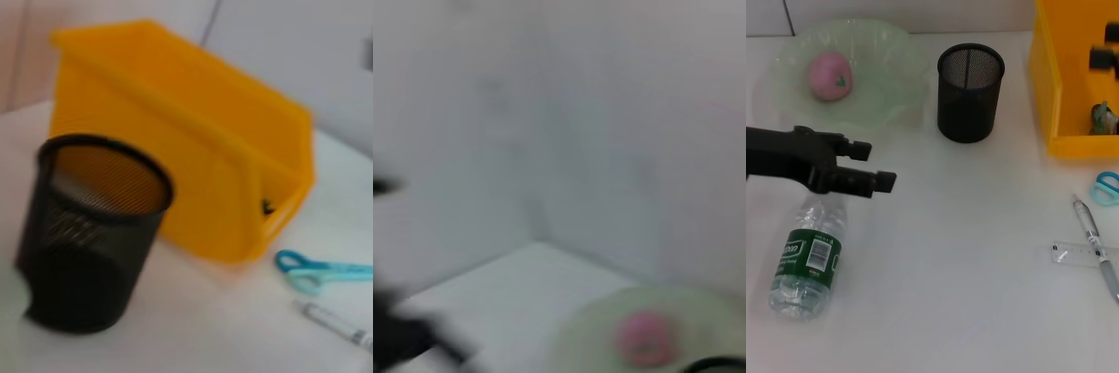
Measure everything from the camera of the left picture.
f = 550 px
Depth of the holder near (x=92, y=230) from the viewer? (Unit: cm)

about 30 cm

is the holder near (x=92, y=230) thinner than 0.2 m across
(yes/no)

yes

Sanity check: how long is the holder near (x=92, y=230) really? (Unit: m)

about 0.12 m

